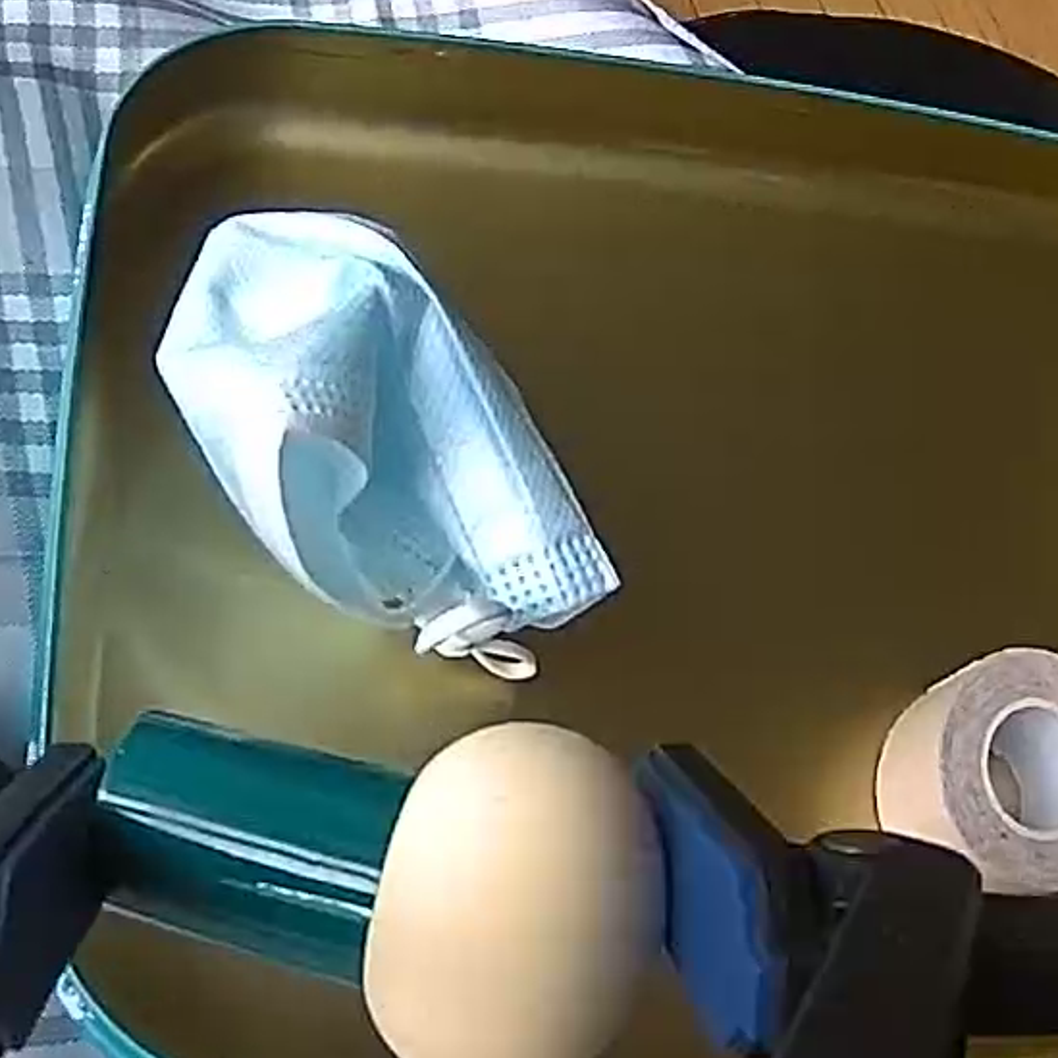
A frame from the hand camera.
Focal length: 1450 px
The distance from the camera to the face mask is 21.3 centimetres.
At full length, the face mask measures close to 8.2 centimetres.
